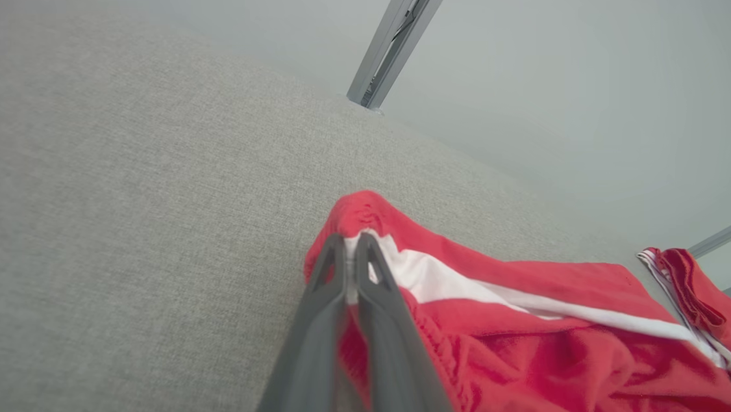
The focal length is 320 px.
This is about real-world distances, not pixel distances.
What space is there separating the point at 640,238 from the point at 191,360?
111.2 cm

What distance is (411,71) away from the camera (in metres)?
0.593

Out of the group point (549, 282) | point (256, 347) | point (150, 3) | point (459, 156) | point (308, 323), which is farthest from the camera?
point (150, 3)

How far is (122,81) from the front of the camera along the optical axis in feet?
0.633

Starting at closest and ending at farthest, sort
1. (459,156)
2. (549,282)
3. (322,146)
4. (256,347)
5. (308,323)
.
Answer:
(308,323) < (256,347) < (549,282) < (322,146) < (459,156)

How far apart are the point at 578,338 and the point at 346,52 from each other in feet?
1.786

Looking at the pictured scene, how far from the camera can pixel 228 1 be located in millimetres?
504

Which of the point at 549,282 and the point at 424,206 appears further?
the point at 424,206

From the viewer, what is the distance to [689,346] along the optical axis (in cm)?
17.4

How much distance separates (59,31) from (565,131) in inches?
30.16

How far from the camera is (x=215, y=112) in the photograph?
0.213 m

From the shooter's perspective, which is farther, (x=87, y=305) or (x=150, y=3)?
(x=150, y=3)

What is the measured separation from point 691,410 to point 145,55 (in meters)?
0.410

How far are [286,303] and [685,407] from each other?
8.91 inches

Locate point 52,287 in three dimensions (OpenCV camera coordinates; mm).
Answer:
(-113, 29, 107)

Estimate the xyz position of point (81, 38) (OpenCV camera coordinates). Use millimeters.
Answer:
(-191, -113, 205)

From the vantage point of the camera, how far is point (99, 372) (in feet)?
0.322

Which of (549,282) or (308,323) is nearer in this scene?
(308,323)

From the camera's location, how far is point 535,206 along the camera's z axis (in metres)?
0.363

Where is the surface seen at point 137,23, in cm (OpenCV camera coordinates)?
(-18.3, -14.6, 24.9)

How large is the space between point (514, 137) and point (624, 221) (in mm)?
434

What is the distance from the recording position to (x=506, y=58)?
22.45 inches

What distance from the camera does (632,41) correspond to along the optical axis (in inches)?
21.20
